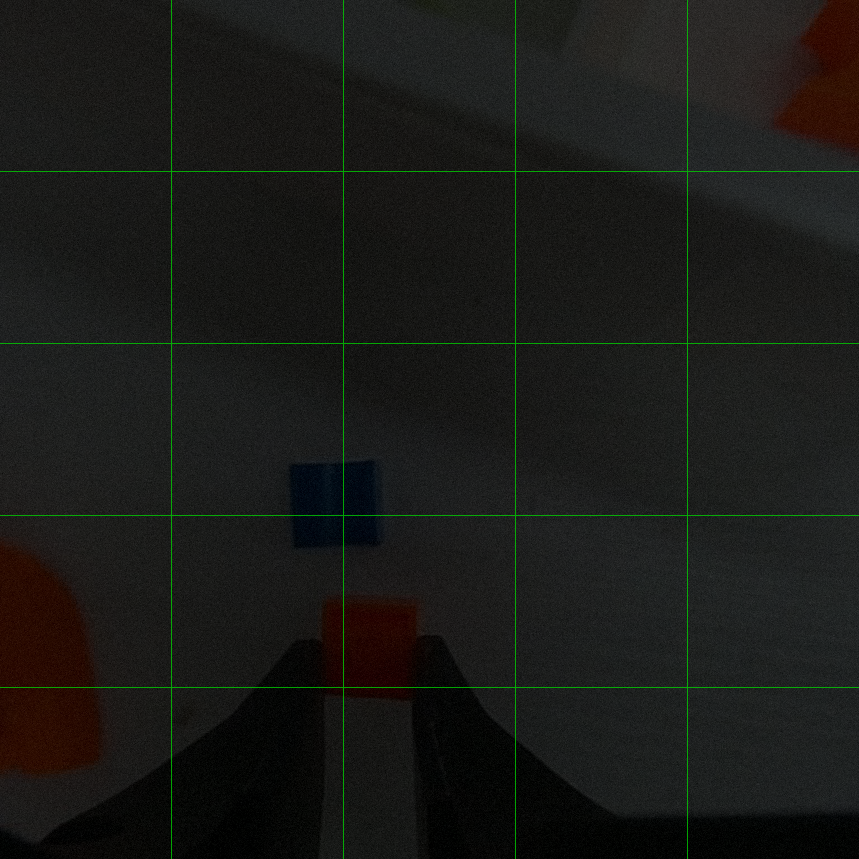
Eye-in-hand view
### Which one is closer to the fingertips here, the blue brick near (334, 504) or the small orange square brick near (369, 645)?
the small orange square brick

